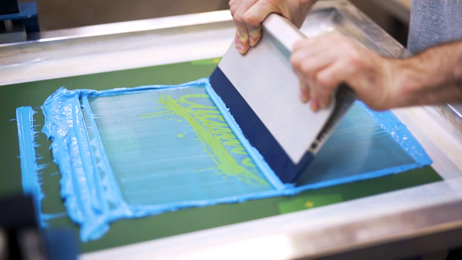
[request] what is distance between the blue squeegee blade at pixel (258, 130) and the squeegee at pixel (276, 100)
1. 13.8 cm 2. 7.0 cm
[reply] 2
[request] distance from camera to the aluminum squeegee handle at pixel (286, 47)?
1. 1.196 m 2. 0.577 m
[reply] 1
